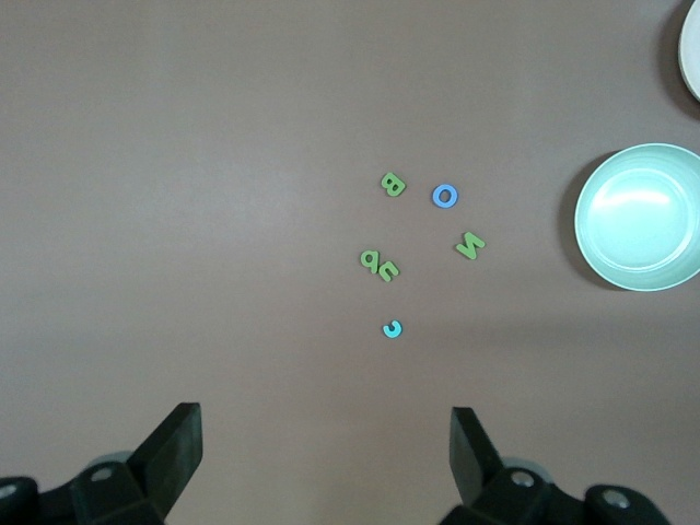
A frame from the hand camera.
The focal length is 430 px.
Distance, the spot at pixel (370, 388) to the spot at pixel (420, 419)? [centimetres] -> 8.8
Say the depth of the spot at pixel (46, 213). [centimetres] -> 63.5
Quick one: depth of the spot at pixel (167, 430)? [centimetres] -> 12.7
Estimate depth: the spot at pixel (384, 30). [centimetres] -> 58.5
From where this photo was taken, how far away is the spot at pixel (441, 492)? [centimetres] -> 64.1
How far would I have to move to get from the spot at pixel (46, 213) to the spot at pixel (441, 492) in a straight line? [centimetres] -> 73.3
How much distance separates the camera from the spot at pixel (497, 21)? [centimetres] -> 57.6
